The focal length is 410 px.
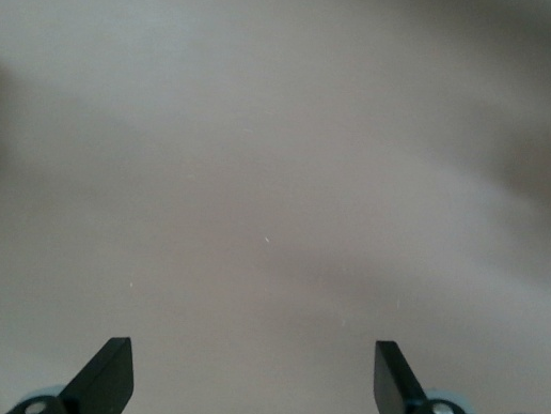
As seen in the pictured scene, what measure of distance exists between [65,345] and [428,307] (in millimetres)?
506

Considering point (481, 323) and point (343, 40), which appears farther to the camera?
point (481, 323)

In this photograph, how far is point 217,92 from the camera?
0.526 m

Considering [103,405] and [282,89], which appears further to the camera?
[282,89]

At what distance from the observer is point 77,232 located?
55.7cm

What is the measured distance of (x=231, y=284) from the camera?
0.564 m

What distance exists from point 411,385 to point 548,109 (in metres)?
0.542

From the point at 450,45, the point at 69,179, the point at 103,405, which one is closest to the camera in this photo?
the point at 103,405

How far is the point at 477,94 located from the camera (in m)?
0.520

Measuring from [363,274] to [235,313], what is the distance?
7.20 inches

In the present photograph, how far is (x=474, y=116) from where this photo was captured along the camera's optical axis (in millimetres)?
524

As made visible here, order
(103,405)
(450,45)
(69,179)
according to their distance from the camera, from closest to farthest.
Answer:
(103,405) → (450,45) → (69,179)

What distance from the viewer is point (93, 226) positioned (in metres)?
0.556

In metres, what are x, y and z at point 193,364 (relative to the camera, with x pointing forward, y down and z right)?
(0.582, 0.220, -0.114)

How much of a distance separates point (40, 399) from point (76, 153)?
0.487 metres

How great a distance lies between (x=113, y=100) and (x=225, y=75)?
0.484 ft

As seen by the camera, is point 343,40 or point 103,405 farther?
point 343,40

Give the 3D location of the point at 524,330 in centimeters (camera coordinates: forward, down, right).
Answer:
(56.5, 17.1, 34.7)

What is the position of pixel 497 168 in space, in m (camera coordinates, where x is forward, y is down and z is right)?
(0.533, -0.051, 0.291)

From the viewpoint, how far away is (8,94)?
1.744 feet

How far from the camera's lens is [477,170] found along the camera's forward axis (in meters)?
0.534

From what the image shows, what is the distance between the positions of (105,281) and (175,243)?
112 mm

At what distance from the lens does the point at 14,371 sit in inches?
23.20
